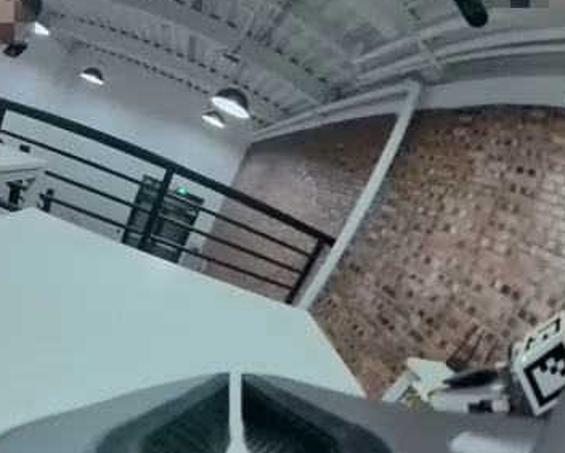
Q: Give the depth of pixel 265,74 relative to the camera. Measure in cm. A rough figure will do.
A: About 362 centimetres.
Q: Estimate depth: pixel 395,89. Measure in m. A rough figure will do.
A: The camera is 2.03 metres from pixel 395,89.
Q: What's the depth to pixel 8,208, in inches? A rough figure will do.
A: Somewhere near 44 inches.
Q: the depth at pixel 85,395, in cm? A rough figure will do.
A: Estimated at 14 centimetres.
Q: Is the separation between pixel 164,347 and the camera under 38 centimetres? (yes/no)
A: yes
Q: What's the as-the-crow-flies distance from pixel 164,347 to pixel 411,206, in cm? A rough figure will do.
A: Around 184 centimetres.
